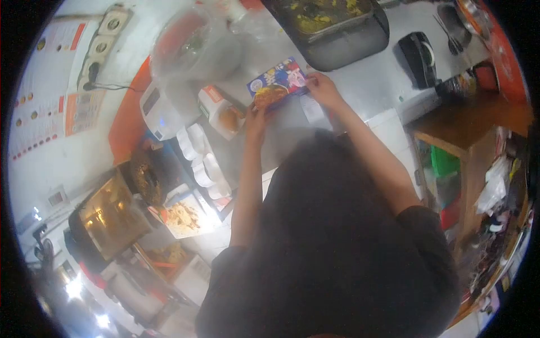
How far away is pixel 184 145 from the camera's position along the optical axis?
0.606 m

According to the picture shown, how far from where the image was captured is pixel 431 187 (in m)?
0.937

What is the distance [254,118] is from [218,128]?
20.3 centimetres

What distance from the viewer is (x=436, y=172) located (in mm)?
809

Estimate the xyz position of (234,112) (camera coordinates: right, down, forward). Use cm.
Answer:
(-14.2, -18.3, 58.3)

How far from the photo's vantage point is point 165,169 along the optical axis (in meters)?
0.798

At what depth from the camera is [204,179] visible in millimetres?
630

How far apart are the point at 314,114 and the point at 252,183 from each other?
28.8 cm

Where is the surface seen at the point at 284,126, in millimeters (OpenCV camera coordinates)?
(38, -141, 627)

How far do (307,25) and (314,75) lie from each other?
213mm

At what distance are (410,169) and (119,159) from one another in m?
2.388

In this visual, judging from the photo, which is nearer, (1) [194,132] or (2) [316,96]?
(2) [316,96]

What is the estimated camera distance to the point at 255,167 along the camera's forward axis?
458mm

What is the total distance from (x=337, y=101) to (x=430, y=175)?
1.203 m

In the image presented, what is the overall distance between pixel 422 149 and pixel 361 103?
972 millimetres

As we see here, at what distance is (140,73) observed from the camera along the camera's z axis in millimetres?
494

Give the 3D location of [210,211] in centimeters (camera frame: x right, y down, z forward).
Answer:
(-32.7, 24.3, 82.9)

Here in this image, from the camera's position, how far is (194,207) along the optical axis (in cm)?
82.7

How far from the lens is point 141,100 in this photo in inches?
20.28
